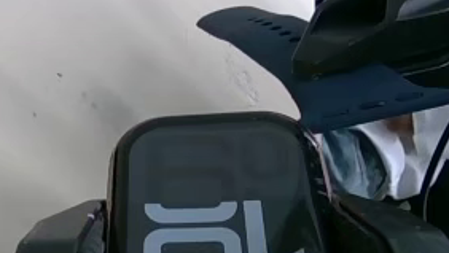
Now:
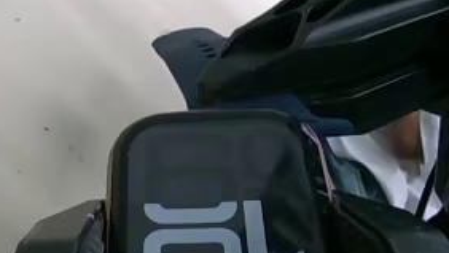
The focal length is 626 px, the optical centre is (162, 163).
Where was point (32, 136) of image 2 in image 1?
[47, 81]
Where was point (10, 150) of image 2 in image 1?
[26, 94]
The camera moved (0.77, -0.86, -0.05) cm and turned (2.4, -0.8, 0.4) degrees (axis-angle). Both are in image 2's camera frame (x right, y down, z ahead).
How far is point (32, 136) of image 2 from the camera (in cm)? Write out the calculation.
In image 1: (47, 81)
Lens distortion: small
With the camera's turn undone = (47, 81) rotated by (-2.4, 0.8, -0.4) degrees = (56, 108)
Shift in y = 108 - 136 = -28 px
Pixels from centre = 108 - 163 = -55 px
Depth = (focal length * move down - pixels from centre * move ahead) / shift = (626 * (-0.86) - (-55) * (-0.05)) / (-28) = (-538.36 - 2.75) / (-28) = -541.11 / (-28) = 19.3 cm
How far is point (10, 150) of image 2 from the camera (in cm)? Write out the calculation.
In image 1: (26, 94)
Lens distortion: small
With the camera's turn undone = (26, 94) rotated by (-2.4, 0.8, -0.4) degrees = (35, 122)
Shift in y = 122 - 150 = -28 px
Pixels from centre = 122 - 163 = -41 px
Depth = (focal length * move down - pixels from centre * move ahead) / shift = (626 * (-0.86) - (-41) * (-0.05)) / (-28) = (-538.36 - 2.05) / (-28) = -540.41 / (-28) = 19.3 cm
